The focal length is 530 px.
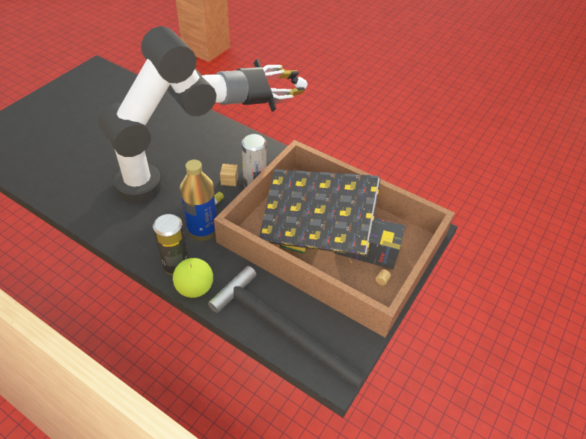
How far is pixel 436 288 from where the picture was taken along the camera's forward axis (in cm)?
183.3

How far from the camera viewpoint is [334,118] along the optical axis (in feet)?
7.96

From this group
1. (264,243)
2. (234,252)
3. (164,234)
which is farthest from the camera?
(234,252)

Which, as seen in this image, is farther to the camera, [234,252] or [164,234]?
[234,252]

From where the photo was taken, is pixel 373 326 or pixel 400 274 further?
pixel 400 274

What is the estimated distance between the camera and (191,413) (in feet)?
4.98

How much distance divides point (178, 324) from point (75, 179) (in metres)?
0.66

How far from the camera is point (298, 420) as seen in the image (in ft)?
4.97

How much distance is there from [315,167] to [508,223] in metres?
1.14

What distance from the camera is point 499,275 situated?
1.88 meters

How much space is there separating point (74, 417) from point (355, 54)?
8.031 feet

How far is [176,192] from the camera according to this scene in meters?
1.21

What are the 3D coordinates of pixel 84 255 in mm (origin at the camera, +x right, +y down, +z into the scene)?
(-740, 128, 1867)

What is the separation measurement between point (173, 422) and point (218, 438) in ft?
3.69

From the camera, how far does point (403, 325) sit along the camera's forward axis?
173.2 centimetres

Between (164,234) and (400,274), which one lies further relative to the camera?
(400,274)

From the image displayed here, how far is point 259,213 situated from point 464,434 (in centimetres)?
91.2

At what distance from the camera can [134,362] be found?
161.2 centimetres

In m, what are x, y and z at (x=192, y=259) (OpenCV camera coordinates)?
(-0.192, 0.077, 1.004)

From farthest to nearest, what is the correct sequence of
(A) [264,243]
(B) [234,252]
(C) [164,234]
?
(B) [234,252] > (A) [264,243] > (C) [164,234]

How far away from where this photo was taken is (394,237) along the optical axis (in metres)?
1.05

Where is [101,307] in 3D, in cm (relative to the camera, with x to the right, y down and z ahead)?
(-63.2, 29.1, 173.2)

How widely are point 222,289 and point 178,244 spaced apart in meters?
0.12
